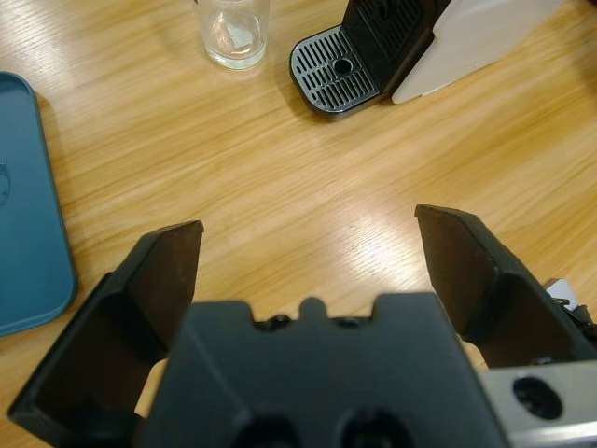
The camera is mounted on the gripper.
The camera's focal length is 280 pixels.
The spot at <229, 52> vs the spot at <445, 280>: how much deeper into the scene is the first in inches? Leave out the unit. 6.7
how much further back is the spot at <543, 147> compared to the spot at <348, 64>
Measure in inches. Leave out the unit. 2.4
Work out how far the spot at <482, 61> is from the camera's viewpoint. Measure in inches. Leave out the unit. 12.3
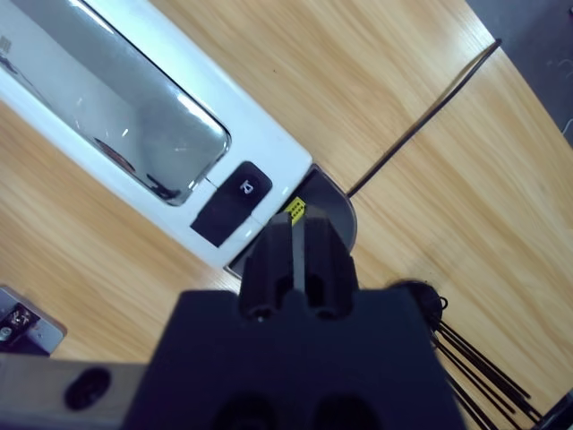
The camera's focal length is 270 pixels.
The spot at <508, 345> vs the spot at <85, 289>: how much deeper into the scene is the first in inches? Leave out the unit. 3.5
how much further back is the spot at <551, 31> compared to the spot at <342, 184>
Measure in inches. Leave out the unit. 28.2
Work out how far the spot at <277, 38> is from the camera's viewpoint. Measure in inches. Leave out the unit. 12.9
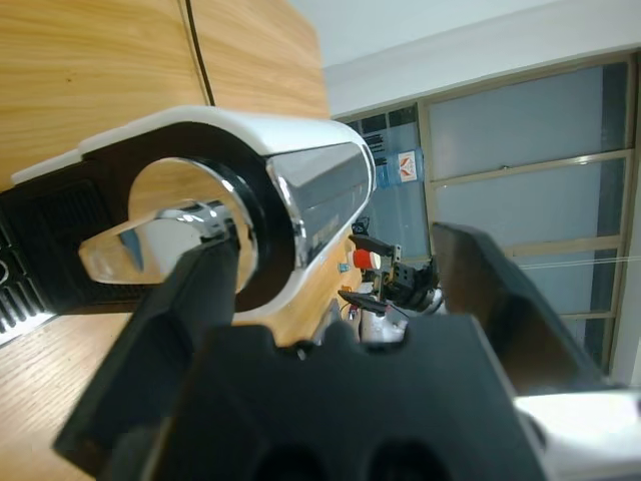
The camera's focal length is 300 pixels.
The spot at <481, 56> vs the spot at <244, 181>: how much deeper into the scene is the first in inches? Leave out the unit. 59.1
Work out how far the spot at <185, 99> is from the camera's viewpoint. Measure in inches. Leave out the unit. 14.2
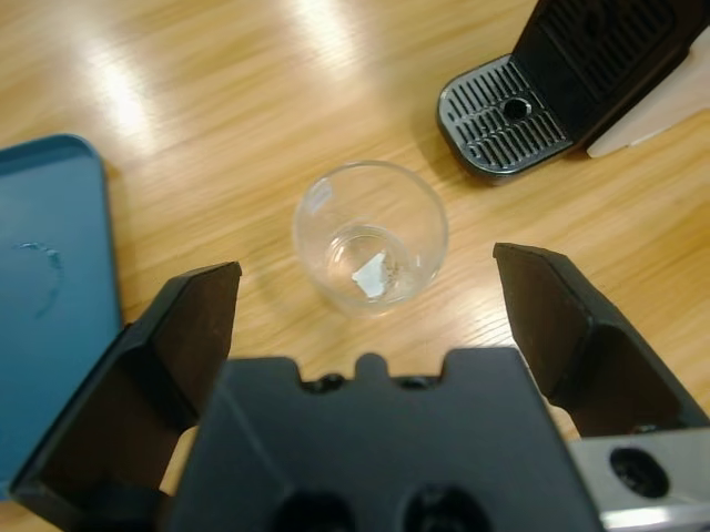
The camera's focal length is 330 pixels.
The spot at <655, 149> vs the spot at <139, 389>: how much deeper into the scene is the first in inches? Leave out the unit. 7.2
Work out how far the spot at <650, 72> is from the camera's viewpoint. Measure in inches. Leave out the unit. 6.5
